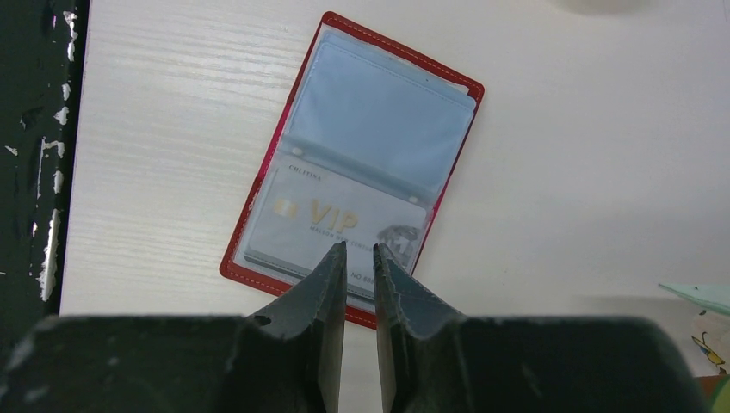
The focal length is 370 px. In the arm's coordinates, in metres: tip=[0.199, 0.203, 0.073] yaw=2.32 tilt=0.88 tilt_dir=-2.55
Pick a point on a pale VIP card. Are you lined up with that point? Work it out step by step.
Pale VIP card: pixel (318, 210)
Where the gripper would land, going straight down: (341, 236)
Error right in the picture ≈ -0.013 m
Error up in the picture ≈ 0.014 m
Picture right, in the arm's axes = (cos(yaw), sin(yaw)) = (cos(2.32), sin(2.32)) = (-0.681, 0.732)
Picture up, in the arm's axes = (-sin(yaw), cos(yaw)) = (-0.732, -0.681)
Move = error right × picture right + error up × picture up = -0.013 × (-0.681, 0.732) + 0.014 × (-0.732, -0.681) = (-0.001, -0.019) m
New position = tip + move = (0.199, 0.203) + (-0.001, -0.019) = (0.198, 0.184) m
Distance to move = √((-0.001)² + (-0.019)²) = 0.019 m
Lined up (within 0.02 m)? 0.019 < 0.02, so yes
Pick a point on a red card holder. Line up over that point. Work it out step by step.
Red card holder: pixel (242, 274)
Where the gripper would land, going straight down: (341, 236)
Error right in the picture ≈ -0.053 m
Error up in the picture ≈ -0.020 m
Picture right, in the arm's axes = (cos(yaw), sin(yaw)) = (cos(2.32), sin(2.32)) = (-0.681, 0.732)
Picture up, in the arm's axes = (-sin(yaw), cos(yaw)) = (-0.732, -0.681)
Move = error right × picture right + error up × picture up = -0.053 × (-0.681, 0.732) + (-0.020) × (-0.732, -0.681) = (0.051, -0.025) m
New position = tip + move = (0.199, 0.203) + (0.051, -0.025) = (0.250, 0.178) m
Distance to move = √(0.051² + (-0.025)²) = 0.057 m
Lined up to begin with (within 0.02 m)? 0.057 ≥ 0.02, so no
